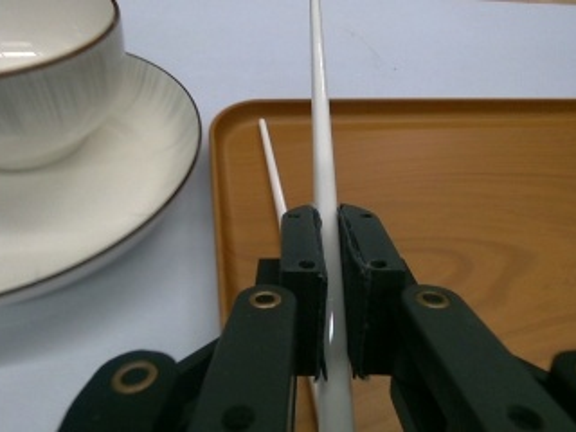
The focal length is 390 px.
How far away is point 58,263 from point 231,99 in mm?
154

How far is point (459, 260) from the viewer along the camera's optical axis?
19.2 cm

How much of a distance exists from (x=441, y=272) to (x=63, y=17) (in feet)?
0.758

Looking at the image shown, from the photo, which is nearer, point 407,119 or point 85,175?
point 85,175

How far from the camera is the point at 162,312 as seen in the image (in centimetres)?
16.1

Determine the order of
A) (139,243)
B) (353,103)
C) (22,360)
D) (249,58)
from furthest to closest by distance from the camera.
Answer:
(249,58)
(353,103)
(139,243)
(22,360)

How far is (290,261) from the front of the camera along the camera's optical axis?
0.079 meters

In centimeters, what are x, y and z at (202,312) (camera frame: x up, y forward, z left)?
(-4.0, 16.3, 3.6)

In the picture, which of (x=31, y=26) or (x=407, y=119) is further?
(x=407, y=119)

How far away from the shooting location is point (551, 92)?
0.321 metres

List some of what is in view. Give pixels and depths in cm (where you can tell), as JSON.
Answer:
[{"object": "chopstick", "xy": [323, 135]}, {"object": "tray", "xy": [490, 180], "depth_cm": 23.5}]

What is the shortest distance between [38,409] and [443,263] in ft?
0.579

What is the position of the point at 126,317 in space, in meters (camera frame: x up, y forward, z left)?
(-0.041, 0.158, 0.065)

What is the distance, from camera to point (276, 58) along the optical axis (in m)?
0.308

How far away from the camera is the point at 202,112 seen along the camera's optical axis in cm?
25.0

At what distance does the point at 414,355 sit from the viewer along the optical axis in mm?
66

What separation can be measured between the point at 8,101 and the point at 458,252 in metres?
0.203

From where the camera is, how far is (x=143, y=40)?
30.5 centimetres
